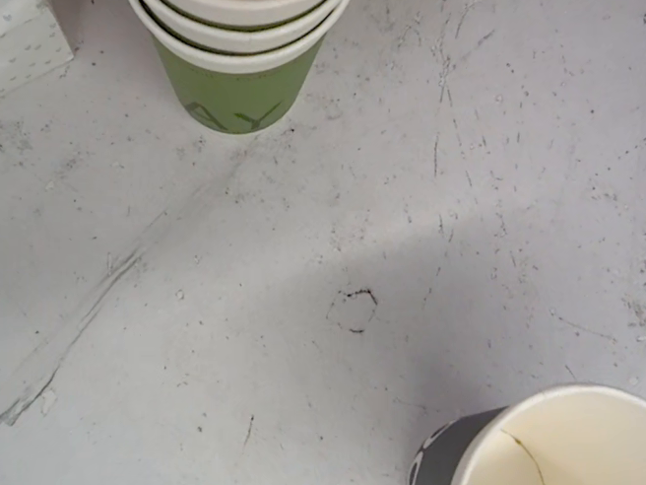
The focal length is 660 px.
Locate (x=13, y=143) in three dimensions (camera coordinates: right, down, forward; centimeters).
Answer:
(-15.9, -4.7, 31.9)

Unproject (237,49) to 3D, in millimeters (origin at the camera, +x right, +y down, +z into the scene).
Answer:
(-30, -61, 222)

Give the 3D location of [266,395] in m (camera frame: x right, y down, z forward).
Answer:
(-0.028, 0.066, 0.312)

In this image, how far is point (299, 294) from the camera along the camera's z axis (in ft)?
1.06

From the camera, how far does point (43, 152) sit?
32.0 centimetres

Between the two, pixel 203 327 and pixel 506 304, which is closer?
pixel 203 327

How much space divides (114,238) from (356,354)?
12.8 centimetres

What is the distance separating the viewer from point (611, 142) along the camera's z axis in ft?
1.18

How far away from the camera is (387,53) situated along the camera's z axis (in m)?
0.35

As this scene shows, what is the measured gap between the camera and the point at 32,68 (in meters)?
0.31

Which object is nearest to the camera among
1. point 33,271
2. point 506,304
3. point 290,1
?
point 290,1

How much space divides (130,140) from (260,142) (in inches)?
2.61

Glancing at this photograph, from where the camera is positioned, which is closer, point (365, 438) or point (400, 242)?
point (365, 438)

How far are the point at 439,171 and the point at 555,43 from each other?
9.2cm

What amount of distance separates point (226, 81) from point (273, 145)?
92 millimetres

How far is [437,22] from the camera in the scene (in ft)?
1.18

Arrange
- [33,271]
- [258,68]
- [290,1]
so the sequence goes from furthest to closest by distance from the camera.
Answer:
[33,271] → [258,68] → [290,1]

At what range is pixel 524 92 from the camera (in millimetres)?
359

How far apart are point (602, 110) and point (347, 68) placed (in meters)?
0.13

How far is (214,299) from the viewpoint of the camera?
31.7 centimetres

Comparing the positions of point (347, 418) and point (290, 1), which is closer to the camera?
point (290, 1)

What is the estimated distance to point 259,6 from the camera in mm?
195

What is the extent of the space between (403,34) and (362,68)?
0.094ft
